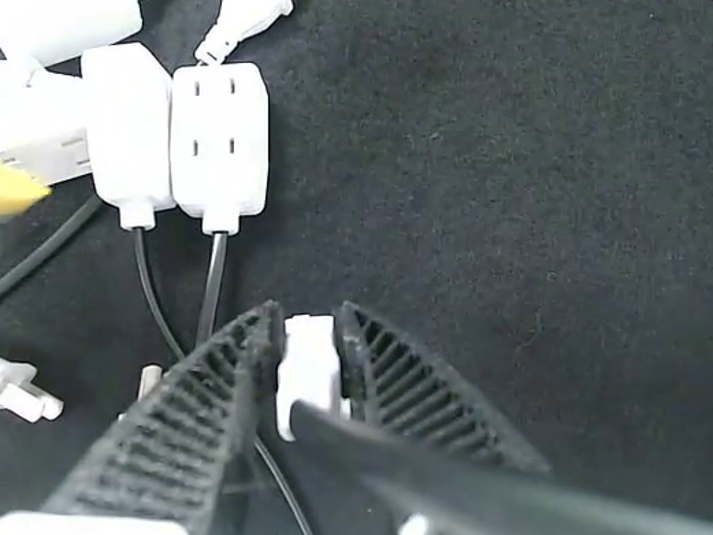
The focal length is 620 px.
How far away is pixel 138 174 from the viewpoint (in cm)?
19.0

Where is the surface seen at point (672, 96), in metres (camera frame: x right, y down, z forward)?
(0.111, -0.060, 0.218)

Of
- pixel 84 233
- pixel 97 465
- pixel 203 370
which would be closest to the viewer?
pixel 97 465

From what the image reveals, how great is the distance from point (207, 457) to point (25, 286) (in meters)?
0.15

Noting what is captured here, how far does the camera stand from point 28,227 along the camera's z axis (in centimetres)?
21.5

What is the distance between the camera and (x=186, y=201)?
19.7cm

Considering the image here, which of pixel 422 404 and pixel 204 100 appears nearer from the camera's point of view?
pixel 422 404

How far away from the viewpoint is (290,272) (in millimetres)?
208

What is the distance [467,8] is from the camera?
0.23m

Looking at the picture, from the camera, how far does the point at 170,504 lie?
0.08 m

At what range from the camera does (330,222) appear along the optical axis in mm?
211

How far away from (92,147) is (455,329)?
0.13 metres

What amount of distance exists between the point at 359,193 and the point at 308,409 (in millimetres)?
120

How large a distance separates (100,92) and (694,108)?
19.9 centimetres

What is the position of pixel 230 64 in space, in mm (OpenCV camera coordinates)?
(-42, -68, 205)

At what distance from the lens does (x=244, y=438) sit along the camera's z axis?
0.10 metres

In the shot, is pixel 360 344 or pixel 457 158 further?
pixel 457 158
